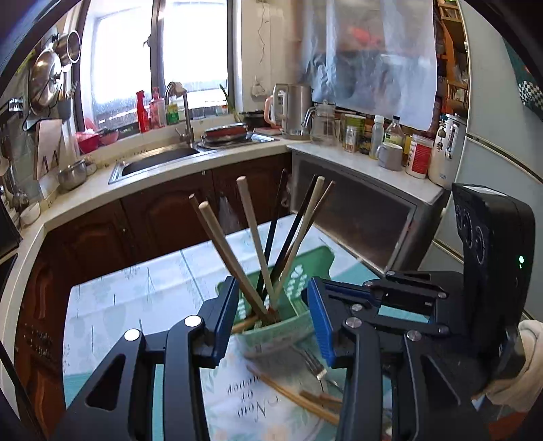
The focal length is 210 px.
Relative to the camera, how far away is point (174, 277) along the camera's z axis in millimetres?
372

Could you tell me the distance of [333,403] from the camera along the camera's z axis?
18.5 centimetres

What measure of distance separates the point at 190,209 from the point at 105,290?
1.505 ft

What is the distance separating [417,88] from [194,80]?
4.081ft

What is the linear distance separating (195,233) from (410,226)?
75.4 cm

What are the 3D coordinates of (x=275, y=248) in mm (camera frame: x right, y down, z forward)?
(10, 38, 449)

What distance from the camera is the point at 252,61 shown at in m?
1.01

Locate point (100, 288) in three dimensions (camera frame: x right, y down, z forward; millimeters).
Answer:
(-365, 124, 327)

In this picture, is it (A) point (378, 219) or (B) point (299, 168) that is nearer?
(A) point (378, 219)

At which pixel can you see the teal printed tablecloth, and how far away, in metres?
(112, 305), 0.299 metres

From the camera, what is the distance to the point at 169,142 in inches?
38.80

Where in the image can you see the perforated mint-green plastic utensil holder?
(299, 277)

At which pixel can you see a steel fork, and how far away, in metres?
[313, 365], 0.239 metres

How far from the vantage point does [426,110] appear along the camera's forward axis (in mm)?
501

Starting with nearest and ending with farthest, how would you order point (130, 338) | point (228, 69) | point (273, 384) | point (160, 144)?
point (130, 338), point (273, 384), point (160, 144), point (228, 69)

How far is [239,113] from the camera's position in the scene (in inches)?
45.44

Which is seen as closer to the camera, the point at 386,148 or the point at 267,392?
the point at 267,392

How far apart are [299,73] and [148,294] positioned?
1.32 metres

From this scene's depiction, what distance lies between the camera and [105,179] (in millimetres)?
618

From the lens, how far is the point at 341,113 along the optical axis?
2.704 ft
